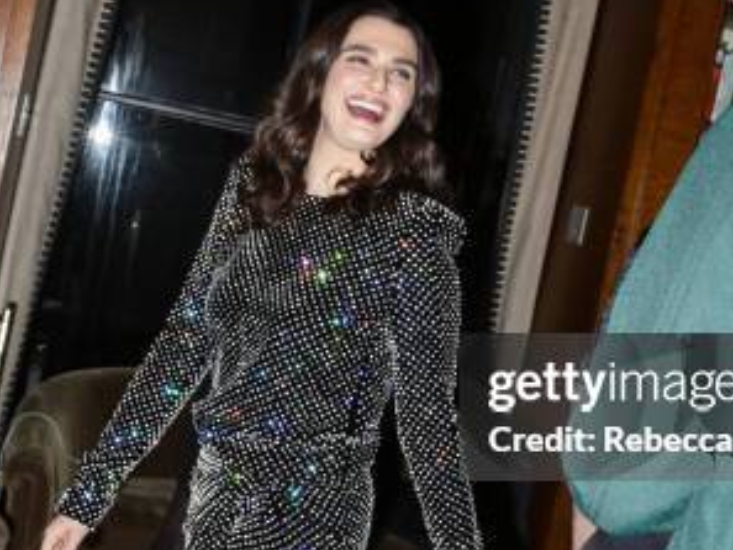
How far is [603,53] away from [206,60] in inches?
57.8

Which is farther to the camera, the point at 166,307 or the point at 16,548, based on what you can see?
the point at 166,307

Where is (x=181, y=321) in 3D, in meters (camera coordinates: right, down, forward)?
(-0.32, 0.08, 1.87)

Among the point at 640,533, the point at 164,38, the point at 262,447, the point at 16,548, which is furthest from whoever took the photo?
the point at 164,38

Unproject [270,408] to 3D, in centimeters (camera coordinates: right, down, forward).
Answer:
(-15, 20, 167)

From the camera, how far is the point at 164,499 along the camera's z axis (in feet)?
11.4

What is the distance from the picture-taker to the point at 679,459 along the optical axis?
104cm

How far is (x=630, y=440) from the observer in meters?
1.05

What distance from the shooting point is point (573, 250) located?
3.49 metres

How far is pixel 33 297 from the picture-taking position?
344 centimetres

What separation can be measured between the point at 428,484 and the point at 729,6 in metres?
2.30

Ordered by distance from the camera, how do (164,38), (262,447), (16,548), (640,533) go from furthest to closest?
(164,38)
(16,548)
(262,447)
(640,533)

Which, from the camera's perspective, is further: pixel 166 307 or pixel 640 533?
pixel 166 307

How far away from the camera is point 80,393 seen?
3.33 metres

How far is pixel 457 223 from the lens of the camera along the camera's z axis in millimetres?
1820

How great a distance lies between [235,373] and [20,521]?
160cm

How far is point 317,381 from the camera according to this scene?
1684mm

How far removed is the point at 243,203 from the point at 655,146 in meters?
1.62

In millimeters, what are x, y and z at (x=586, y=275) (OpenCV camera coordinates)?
(672, -1, 3360)

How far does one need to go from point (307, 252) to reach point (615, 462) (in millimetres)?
795

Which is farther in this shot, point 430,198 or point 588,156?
point 588,156

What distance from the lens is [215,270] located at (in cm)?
186

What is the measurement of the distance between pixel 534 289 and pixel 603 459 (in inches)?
107
